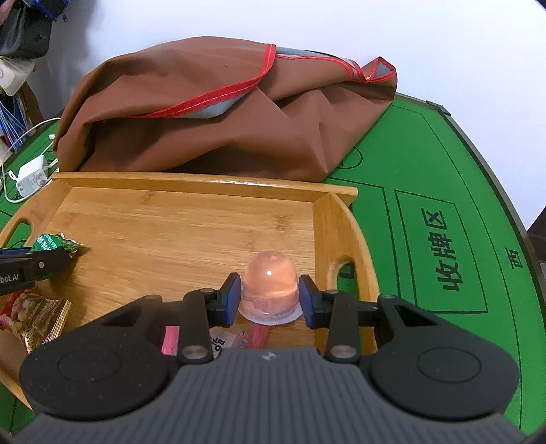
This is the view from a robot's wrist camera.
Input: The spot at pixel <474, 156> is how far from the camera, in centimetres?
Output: About 36.7 cm
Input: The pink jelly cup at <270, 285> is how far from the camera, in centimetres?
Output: About 13.4 cm
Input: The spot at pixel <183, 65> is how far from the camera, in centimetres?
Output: About 23.1 cm
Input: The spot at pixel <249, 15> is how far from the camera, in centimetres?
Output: About 48.2 cm
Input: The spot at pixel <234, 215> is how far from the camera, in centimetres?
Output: About 23.2 cm
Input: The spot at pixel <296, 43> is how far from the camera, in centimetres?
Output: About 52.2 cm
